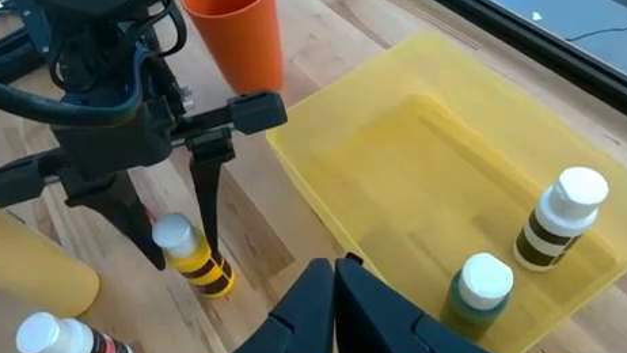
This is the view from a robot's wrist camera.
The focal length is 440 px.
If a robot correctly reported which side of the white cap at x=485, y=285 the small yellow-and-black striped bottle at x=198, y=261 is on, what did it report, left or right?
Left.
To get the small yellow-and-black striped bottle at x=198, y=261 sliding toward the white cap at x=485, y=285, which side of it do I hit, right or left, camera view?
Left.
